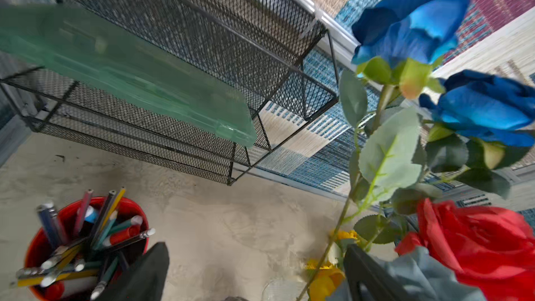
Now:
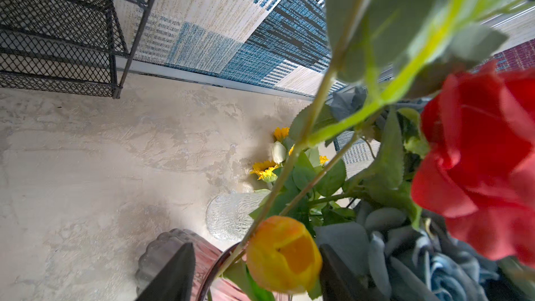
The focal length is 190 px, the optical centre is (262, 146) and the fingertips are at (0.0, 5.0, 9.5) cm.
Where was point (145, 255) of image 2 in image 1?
out of view
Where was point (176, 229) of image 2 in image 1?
[240, 297]
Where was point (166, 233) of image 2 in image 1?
[231, 297]
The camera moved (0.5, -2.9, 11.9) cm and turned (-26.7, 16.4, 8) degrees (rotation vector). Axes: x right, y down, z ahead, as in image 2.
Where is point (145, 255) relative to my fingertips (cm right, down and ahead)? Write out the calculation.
Same point in image 1: out of view, so can't triangulate
Depth by eye ≈ 26.5 cm
Right of the camera ≈ -16.2 cm
Down from the camera ≈ 14.4 cm
From the fingertips = (right, down, depth) − fingertips = (-16.2, 14.4, 26.5) − (0.0, 5.0, 9.5) = (-16.2, 9.4, 17.0) cm
Between the fingers? no
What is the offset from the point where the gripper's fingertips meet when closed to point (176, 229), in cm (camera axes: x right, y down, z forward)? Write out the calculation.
Same point in image 1: (240, 297)
Lens distortion: small, but non-square pixels can throw off triangulation
Depth by eye ≈ 29.6 cm
Right of the camera ≈ -13.4 cm
Down from the camera ≈ 12.3 cm
From the fingertips = (right, down, depth) − fingertips = (-13.4, 12.3, 29.6) − (0.0, 5.0, 9.5) = (-13.4, 7.3, 20.1) cm
Between the fingers? no
